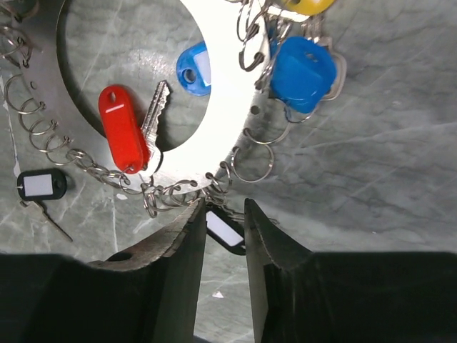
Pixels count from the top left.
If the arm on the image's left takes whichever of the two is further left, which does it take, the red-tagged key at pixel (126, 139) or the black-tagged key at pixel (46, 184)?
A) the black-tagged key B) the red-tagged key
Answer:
A) the black-tagged key
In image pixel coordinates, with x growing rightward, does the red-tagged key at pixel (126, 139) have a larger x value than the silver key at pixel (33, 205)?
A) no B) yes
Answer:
B) yes
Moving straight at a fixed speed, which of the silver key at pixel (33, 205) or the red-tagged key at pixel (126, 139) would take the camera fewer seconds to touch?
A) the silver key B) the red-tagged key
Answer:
B) the red-tagged key
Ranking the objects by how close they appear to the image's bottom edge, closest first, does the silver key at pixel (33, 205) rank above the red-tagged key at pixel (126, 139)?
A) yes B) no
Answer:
A) yes
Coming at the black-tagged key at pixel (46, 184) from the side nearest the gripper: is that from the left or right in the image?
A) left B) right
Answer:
B) right
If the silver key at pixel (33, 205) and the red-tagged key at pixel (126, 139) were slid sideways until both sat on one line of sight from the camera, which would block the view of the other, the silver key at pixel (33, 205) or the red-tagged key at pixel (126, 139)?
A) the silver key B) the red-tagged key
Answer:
B) the red-tagged key
